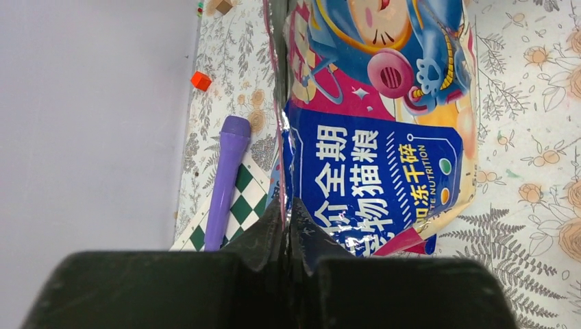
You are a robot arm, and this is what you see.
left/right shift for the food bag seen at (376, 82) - right 5.4 centimeters
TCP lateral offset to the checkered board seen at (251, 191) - left 6.5 centimeters
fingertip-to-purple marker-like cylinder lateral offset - left 8.7 centimeters
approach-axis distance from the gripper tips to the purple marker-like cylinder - 25.9 centimeters
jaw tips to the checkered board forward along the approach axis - 19.9 centimeters
